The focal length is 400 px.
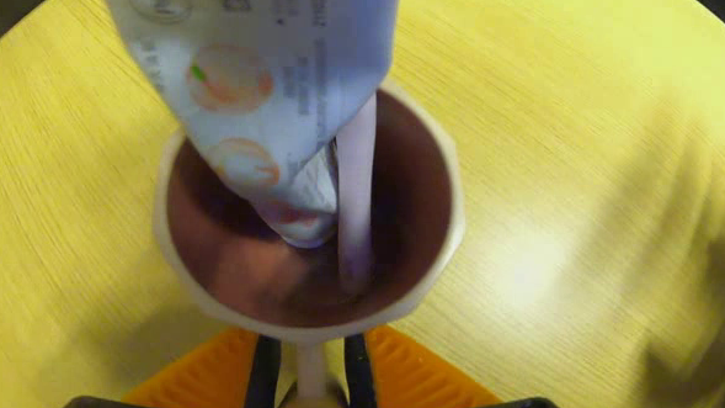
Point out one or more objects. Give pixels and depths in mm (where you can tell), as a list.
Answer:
- white toothpaste tube [256, 37]: 51 mm
- toothbrush [356, 185]: 97 mm
- beige cup [308, 323]

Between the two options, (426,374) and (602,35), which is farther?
(602,35)

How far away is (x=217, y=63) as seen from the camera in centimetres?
5.5

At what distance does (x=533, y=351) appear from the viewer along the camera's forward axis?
19.5 centimetres

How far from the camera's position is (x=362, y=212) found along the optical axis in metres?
0.10

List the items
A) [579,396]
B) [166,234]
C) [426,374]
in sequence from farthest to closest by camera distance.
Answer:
1. [579,396]
2. [426,374]
3. [166,234]

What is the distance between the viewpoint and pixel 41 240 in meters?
0.18

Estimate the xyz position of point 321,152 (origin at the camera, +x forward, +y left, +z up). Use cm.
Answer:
(8.4, 0.9, 1.3)

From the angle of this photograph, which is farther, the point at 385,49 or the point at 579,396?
the point at 579,396

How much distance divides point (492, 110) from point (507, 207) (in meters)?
0.07

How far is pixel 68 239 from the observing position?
182 mm

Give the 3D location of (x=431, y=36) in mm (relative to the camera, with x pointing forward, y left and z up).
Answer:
(229, -47, 119)

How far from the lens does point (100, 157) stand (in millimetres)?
194

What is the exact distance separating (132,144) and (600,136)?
0.29 meters

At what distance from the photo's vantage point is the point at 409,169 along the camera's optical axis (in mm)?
106

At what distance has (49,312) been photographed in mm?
172

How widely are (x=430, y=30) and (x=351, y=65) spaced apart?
0.669ft

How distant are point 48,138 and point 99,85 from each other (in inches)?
2.11
